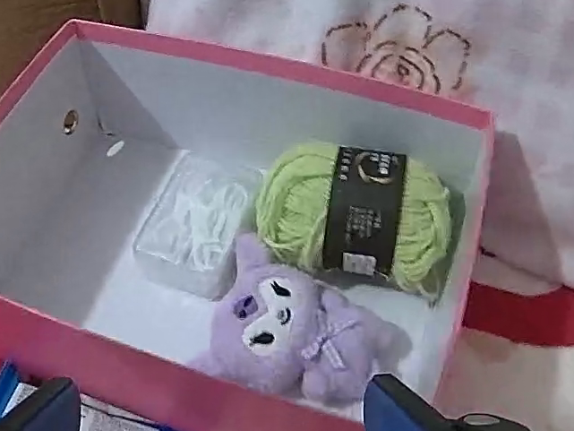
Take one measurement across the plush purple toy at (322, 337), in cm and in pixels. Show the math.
Real span ≈ 10.1 cm
Opposite edges: (220, 301), (383, 359)
Apparent span = √((383 - 220)² + (359 - 301)²) = 173 px
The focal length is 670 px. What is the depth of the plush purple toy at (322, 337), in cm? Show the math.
Distance from the camera = focal length · real span / apparent span = 670 · 10.1 / 173 = 39.1 cm
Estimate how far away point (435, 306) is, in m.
0.405
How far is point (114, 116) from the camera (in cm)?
49.7
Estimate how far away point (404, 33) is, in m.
0.384
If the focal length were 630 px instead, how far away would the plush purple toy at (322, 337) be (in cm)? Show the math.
Distance from the camera = focal length · real span / apparent span = 630 · 10.1 / 173 = 36.8 cm
